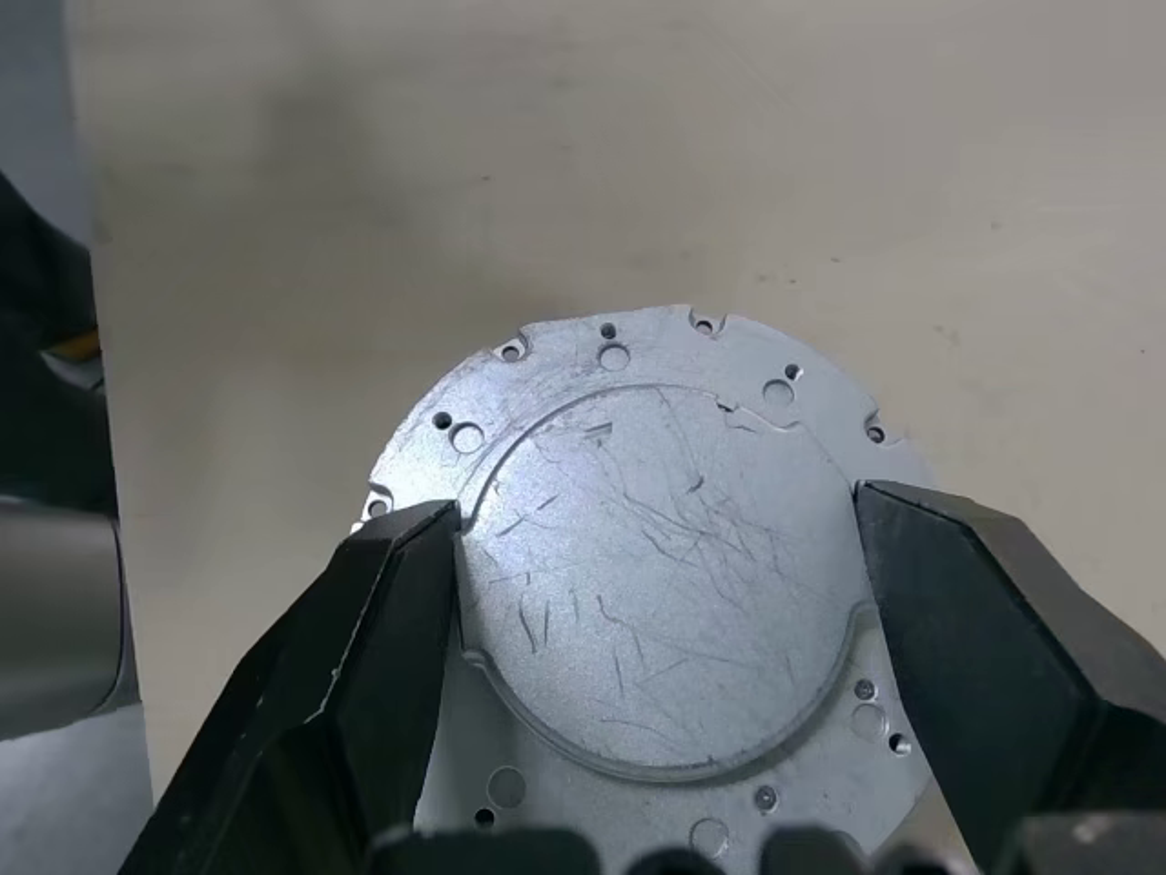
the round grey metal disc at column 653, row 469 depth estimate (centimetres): 10
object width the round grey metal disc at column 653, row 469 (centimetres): 7
